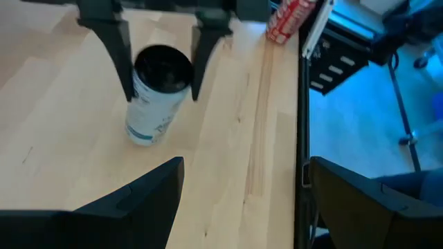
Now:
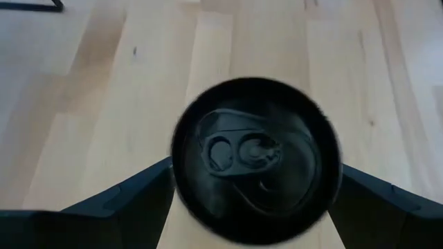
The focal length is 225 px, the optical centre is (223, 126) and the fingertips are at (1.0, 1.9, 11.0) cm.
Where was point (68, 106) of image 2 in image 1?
[42, 54]
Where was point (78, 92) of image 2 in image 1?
[52, 48]
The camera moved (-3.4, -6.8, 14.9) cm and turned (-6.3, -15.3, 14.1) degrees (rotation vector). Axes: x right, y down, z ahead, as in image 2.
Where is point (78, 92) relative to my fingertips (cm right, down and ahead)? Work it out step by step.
Match in image 1: (52, 48)
Lens distortion: small
Without the rotation = (52, 48) rotated by (6.3, 15.3, -14.1) degrees = (114, 66)
Parallax in x = 114 - 78 = 36 px
Pixels from centre = 114 - 223 = -109 px
Depth = (focal length * move right - pixels from centre * move ahead) / parallax = (225 * (-3.4) - (-109) * 14.9) / 36 = (-765 - (-1624.1)) / 36 = 859.1 / 36 = 23.9 cm
Right of the camera: about -15.6 cm
Down from the camera: about -3.7 cm
Offset = (right, down, depth) - fingertips = (-15.6, -3.7, 23.9) - (1.0, 1.9, 11.0) = (-16.6, -5.6, 12.9) cm
Between the fingers? no
